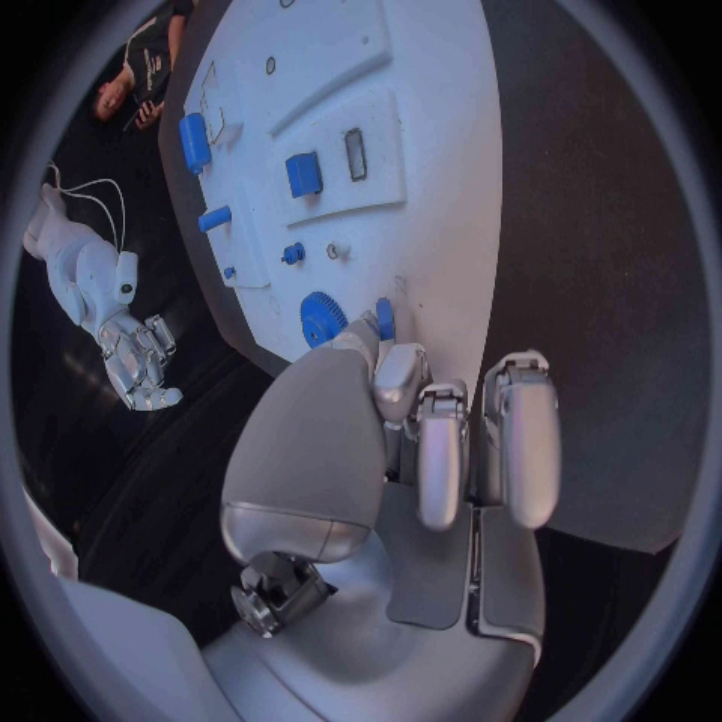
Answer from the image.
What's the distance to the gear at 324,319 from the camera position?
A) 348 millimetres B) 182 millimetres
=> B) 182 millimetres
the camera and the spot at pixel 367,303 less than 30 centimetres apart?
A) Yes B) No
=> A) Yes
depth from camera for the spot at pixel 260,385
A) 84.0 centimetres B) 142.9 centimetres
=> A) 84.0 centimetres
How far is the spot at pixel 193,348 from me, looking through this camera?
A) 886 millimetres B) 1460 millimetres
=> A) 886 millimetres
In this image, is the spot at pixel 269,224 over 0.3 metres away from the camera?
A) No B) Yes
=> A) No
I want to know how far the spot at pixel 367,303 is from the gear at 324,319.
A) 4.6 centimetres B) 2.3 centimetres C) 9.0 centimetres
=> A) 4.6 centimetres
